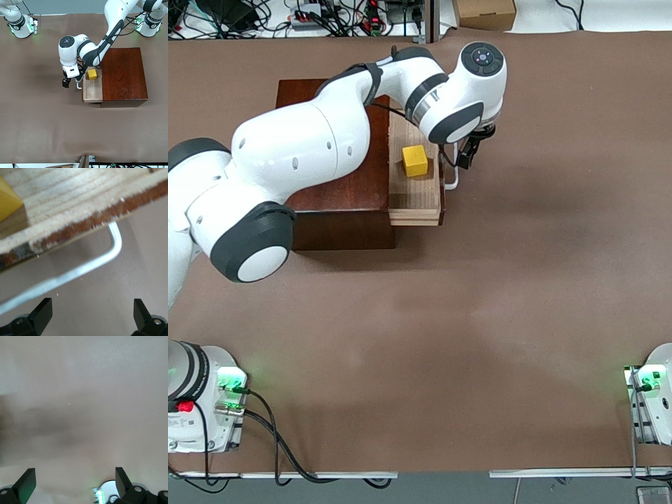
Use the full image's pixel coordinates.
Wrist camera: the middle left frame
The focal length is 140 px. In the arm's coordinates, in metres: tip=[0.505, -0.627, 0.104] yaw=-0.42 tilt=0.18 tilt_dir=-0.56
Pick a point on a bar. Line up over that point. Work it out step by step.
Bar: pixel (74, 274)
Where the gripper would land: (86, 279)
Offset right in the image ≈ -0.019 m
Offset up in the image ≈ 0.047 m
Image right, in the arm's axes = (cos(yaw), sin(yaw)) = (cos(-0.42), sin(-0.42)) = (0.913, -0.408)
Image up, in the arm's axes = (-sin(yaw), cos(yaw)) = (0.408, 0.913)
Move = offset right · image right + offset up · image up = -0.019 · (0.913, -0.408) + 0.047 · (0.408, 0.913) = (0.002, 0.051) m
Goal = tip + move = (0.505, -0.627) + (0.002, 0.051) = (0.507, -0.576) m
Distance to move = √(0.002² + 0.051²) = 0.051 m
Lined up already (within 0.02 m)? 0.051 ≥ 0.02, so no
